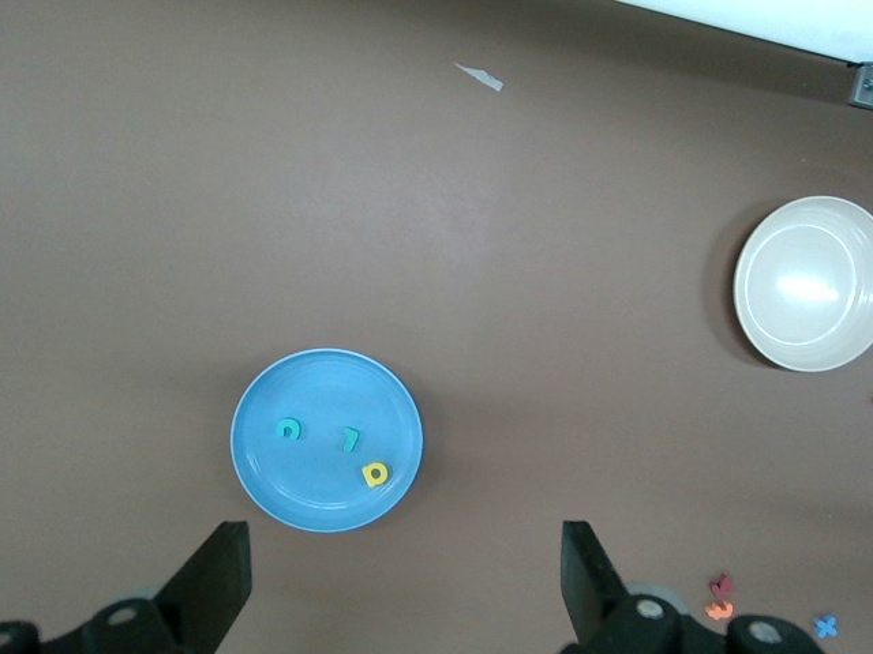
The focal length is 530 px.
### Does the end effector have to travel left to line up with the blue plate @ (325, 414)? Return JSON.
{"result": true}

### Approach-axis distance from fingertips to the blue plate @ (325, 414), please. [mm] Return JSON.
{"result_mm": 402}

